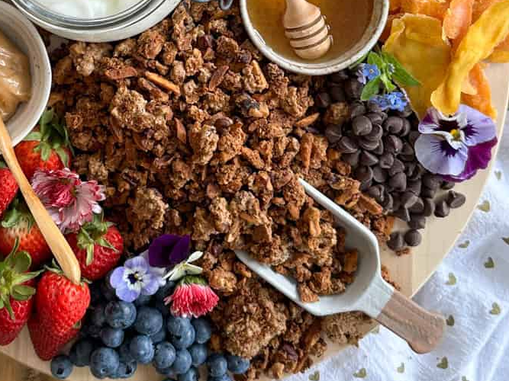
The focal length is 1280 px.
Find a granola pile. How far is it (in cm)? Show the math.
Position in the image: (221, 171)
Edge pixels: (125, 40), (342, 339)
Span in pixels = √((342 - 125)² + (339 - 40)²) = 369 px
Real span ≈ 22.3 cm
Distance from the camera = focal length × real span / span in pixels = 1280 × 22.3 / 369 = 77.4 cm
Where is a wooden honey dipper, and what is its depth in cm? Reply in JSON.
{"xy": [296, 8], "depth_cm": 75.5}
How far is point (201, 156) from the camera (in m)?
0.759
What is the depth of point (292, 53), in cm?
78.5
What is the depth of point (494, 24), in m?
0.770
